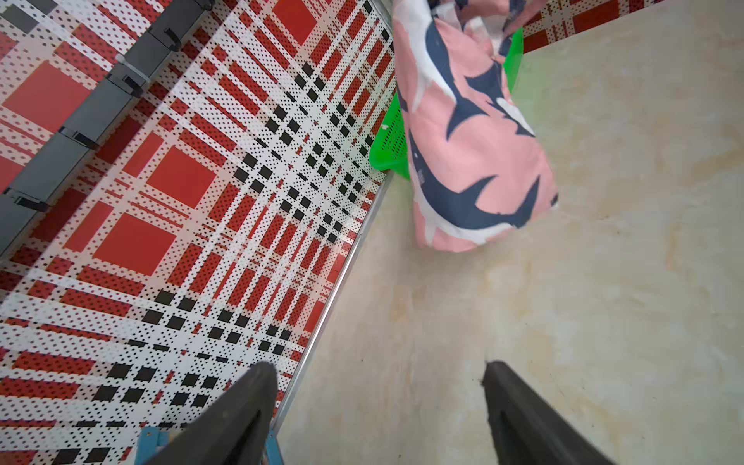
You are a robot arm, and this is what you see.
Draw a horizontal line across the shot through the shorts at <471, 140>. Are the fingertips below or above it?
The fingertips appear below the shorts at <471, 140> in the shot.

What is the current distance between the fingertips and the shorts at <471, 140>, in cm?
Around 20.4 centimetres, I'd say.

